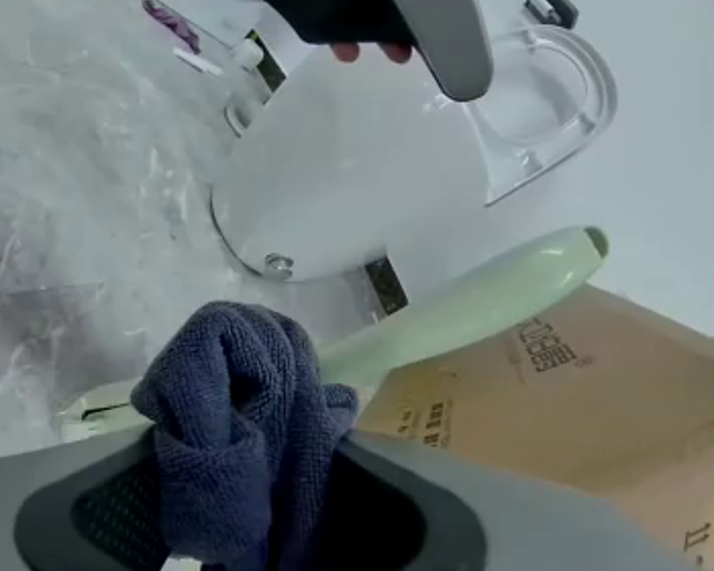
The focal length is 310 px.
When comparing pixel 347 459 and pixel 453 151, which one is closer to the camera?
pixel 347 459

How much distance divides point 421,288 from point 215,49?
1.155m

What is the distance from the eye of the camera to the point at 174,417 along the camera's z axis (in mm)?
68

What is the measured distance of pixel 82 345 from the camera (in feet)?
0.766

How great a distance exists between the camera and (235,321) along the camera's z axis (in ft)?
0.276

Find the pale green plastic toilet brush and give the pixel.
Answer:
(476, 300)

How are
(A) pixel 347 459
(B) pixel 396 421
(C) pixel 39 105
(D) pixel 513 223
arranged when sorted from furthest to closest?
(D) pixel 513 223 → (B) pixel 396 421 → (C) pixel 39 105 → (A) pixel 347 459

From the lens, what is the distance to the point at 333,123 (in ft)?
1.231

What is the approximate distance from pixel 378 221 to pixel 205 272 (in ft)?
0.930

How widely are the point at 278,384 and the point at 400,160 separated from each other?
1.211 ft

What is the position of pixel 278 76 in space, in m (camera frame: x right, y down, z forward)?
(-0.287, -0.912, 1.149)

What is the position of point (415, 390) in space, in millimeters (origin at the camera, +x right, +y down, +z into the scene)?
(142, 243, 734)

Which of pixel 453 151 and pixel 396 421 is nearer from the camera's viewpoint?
pixel 453 151

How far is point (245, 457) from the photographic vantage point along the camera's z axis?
72 millimetres

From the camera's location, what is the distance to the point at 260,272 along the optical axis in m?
0.557

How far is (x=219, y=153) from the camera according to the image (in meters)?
0.615

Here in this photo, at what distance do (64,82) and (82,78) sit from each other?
0.151ft

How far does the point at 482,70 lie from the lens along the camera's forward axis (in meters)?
0.130

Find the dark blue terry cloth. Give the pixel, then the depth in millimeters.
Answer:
(233, 443), 74 millimeters
